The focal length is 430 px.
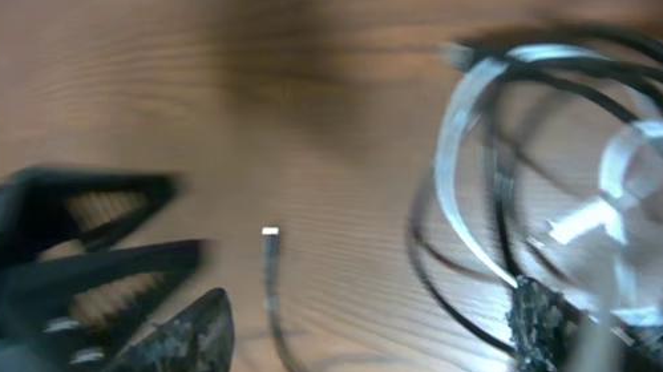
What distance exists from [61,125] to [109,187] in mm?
459

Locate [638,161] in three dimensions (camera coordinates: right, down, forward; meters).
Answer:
(0.132, -0.010, 0.175)

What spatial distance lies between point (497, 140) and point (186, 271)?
6.40 inches

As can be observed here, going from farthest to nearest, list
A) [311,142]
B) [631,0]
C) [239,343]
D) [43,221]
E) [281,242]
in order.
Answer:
[239,343]
[281,242]
[311,142]
[43,221]
[631,0]

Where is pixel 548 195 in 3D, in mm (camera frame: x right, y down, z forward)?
(106, 5, 203)

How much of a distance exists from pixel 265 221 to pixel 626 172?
0.836 ft

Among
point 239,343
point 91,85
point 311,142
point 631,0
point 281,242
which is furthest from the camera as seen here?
point 91,85

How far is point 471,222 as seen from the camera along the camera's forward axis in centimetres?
23.3

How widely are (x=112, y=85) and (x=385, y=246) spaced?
0.39 meters

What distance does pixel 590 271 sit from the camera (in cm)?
19.6

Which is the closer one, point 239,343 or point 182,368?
point 182,368

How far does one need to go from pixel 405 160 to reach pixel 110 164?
0.42 m

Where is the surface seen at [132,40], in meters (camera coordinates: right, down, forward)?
(-0.202, -0.148, 0.447)

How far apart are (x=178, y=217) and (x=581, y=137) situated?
37.6 centimetres

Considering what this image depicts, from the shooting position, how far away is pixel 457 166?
232 millimetres

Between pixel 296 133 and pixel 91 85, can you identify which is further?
pixel 91 85

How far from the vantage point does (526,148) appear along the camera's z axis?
0.20 meters

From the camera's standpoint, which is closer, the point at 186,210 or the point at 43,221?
the point at 43,221

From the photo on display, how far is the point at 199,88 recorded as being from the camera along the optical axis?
1.251 ft

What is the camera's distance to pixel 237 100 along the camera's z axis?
0.35 metres

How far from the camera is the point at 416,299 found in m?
0.27

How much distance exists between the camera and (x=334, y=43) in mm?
273

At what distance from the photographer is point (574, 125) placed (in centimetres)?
18.9
